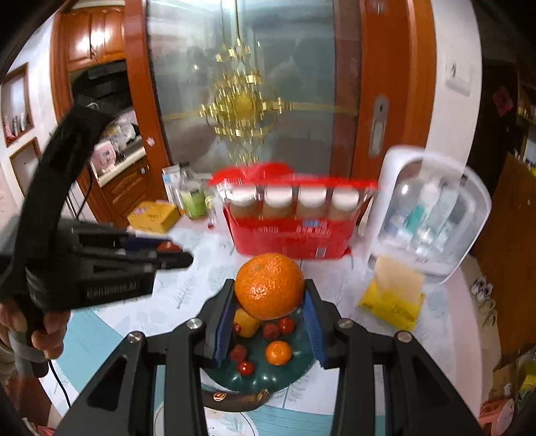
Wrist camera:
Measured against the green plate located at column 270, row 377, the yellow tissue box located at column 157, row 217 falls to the left in the image.
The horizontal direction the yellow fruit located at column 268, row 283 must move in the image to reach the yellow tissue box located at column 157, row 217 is left.
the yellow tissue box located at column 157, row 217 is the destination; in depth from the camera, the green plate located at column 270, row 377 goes farther
